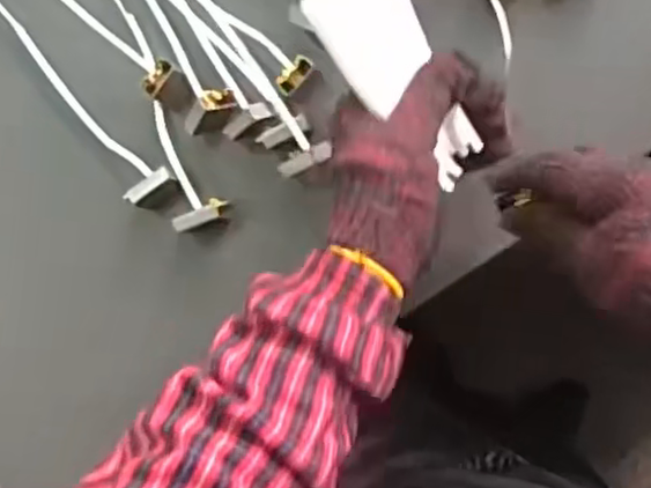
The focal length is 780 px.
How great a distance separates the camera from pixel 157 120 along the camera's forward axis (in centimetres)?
55.0

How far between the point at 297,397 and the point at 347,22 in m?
0.204

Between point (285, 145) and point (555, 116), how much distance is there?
0.610ft

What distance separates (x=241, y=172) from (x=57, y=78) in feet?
0.458

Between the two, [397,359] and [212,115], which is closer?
[397,359]

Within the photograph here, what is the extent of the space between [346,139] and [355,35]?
0.057 meters

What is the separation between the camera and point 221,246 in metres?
0.565

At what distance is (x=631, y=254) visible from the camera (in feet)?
1.219

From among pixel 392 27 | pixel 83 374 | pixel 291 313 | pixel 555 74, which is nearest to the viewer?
pixel 291 313

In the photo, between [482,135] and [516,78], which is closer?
[482,135]

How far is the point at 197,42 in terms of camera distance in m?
0.548

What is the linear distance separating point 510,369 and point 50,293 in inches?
29.82

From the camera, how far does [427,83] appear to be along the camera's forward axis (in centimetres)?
43.3

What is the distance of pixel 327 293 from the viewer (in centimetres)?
40.5

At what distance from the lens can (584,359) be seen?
1228 millimetres

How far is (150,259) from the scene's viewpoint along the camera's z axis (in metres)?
0.566

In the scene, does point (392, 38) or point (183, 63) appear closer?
point (392, 38)

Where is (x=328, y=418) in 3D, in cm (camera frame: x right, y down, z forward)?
(0.2, 8.8, 39.0)

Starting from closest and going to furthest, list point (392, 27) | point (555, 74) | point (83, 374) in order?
point (392, 27) < point (555, 74) < point (83, 374)

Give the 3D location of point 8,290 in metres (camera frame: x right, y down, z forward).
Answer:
(-0.318, 0.049, 0.824)

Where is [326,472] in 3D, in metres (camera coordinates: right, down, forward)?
(0.001, 0.115, 0.388)

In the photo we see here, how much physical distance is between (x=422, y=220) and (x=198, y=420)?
16.1 cm

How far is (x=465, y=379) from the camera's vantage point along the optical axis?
1.291m
